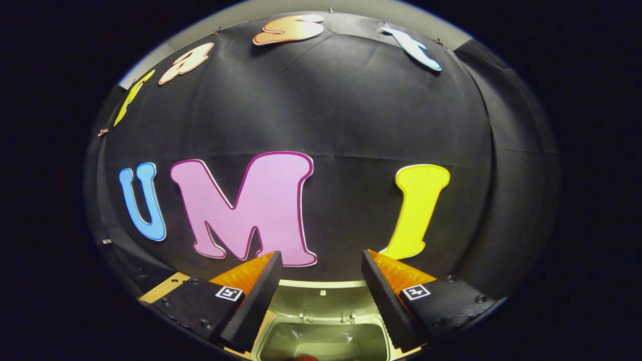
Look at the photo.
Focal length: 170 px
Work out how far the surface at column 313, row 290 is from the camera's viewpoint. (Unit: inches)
Roughly 4.7in.
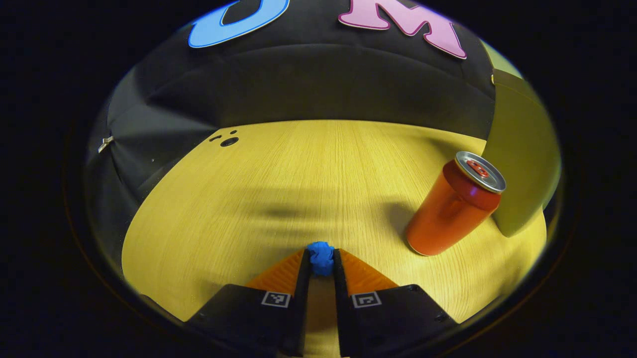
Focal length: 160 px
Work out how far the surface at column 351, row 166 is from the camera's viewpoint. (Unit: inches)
Roughly 10.3in.
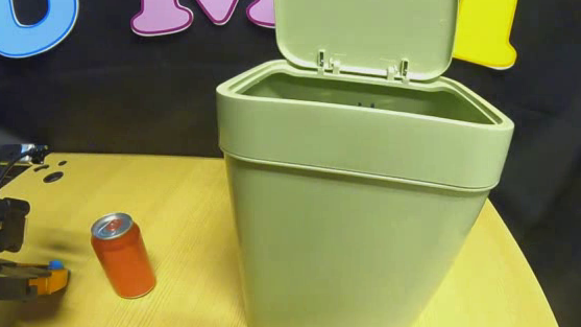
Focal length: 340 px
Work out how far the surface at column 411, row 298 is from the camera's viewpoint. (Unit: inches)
Roughly 9.2in.
